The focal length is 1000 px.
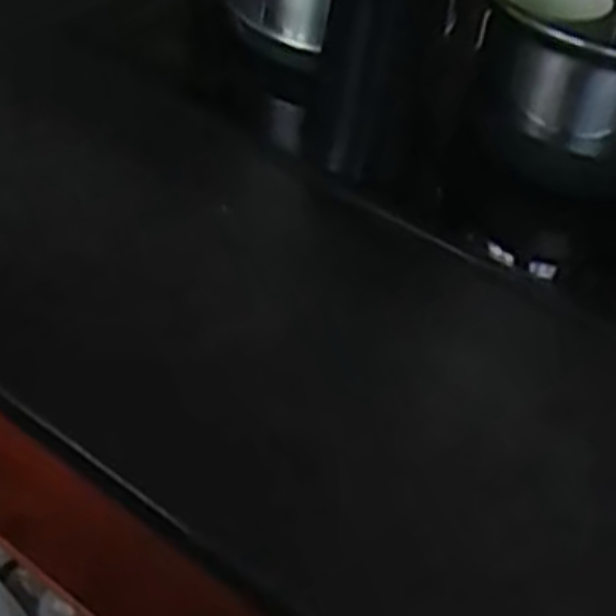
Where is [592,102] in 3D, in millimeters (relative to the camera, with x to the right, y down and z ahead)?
(136, -98, 483)

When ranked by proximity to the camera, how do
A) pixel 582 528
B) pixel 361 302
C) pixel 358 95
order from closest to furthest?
pixel 582 528
pixel 361 302
pixel 358 95

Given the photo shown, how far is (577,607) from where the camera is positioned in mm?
341

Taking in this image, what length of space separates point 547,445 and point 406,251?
0.118 metres

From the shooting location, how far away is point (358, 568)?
34.2 centimetres

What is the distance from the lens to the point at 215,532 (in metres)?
0.346

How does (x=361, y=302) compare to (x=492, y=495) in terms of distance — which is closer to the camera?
(x=492, y=495)

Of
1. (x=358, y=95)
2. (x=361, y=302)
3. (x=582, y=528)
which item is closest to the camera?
(x=582, y=528)

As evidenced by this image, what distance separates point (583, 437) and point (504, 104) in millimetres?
187

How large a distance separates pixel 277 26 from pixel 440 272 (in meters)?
0.194

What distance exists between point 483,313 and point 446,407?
5.8 cm

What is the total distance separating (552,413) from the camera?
1.320ft

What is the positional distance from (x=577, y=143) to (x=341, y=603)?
271 mm

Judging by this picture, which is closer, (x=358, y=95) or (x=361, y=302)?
(x=361, y=302)

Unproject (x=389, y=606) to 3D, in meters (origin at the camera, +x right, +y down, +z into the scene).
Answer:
(0.027, 0.100, 0.335)

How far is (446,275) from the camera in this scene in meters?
0.451

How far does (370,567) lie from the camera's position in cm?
34.2

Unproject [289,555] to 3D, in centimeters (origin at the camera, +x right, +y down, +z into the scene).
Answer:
(-0.6, 8.5, 34.3)

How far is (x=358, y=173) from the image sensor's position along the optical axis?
1.625ft

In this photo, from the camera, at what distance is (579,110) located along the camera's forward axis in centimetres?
48.9

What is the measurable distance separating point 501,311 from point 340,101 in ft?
0.440

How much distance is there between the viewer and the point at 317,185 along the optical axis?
1.645 ft
